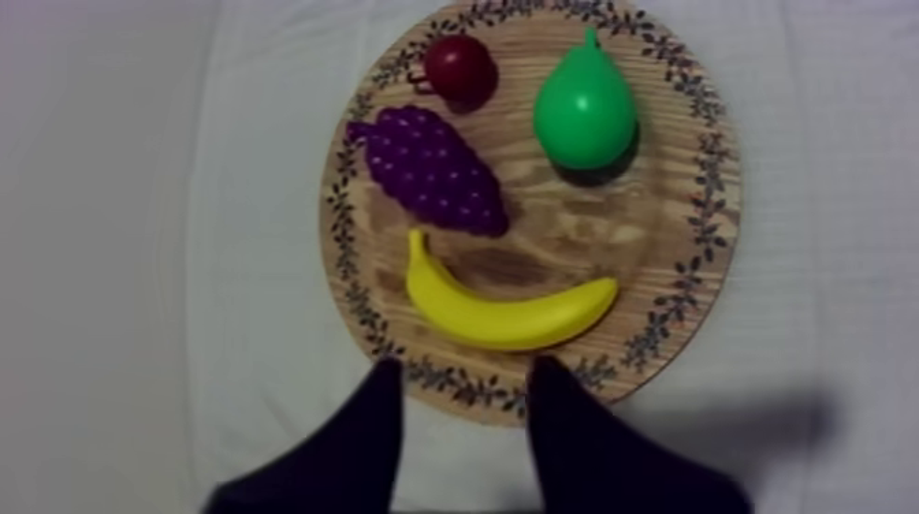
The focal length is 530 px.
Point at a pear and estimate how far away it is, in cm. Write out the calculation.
Pixel: (587, 114)
Edges: (556, 66), (613, 163)
Span in pixels = √((613 − 556)² + (163 − 66)²) = 113 px
Actual span ≈ 6.9 cm
Distance = focal length × actual span ÷ span in pixels = 530 × 6.9 ÷ 113 = 32.4 cm
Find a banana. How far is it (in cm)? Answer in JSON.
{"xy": [506, 316], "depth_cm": 33.4}
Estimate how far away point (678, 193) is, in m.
0.318
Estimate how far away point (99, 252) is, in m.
0.449
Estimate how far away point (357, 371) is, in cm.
42.9
